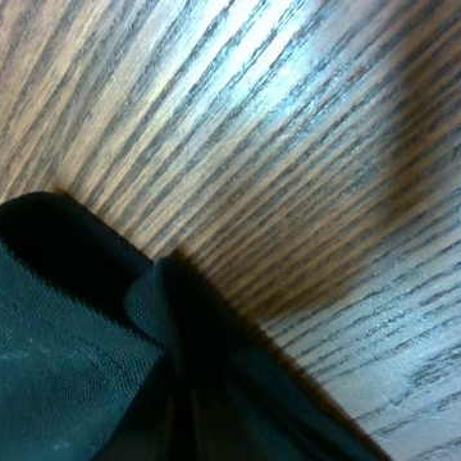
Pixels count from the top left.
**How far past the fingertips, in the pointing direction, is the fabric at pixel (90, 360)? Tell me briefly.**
Roughly 14 millimetres.

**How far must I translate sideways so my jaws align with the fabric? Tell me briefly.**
Approximately 24 millimetres to the left.

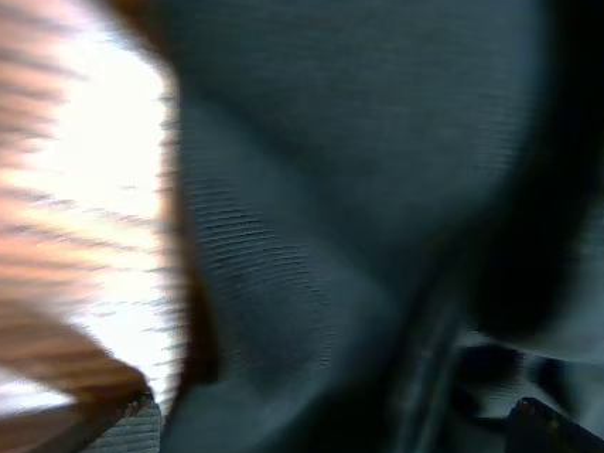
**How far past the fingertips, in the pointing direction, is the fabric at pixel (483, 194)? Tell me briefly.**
Roughly 45 millimetres.

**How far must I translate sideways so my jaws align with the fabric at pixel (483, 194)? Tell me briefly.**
Approximately 41 millimetres to the right.

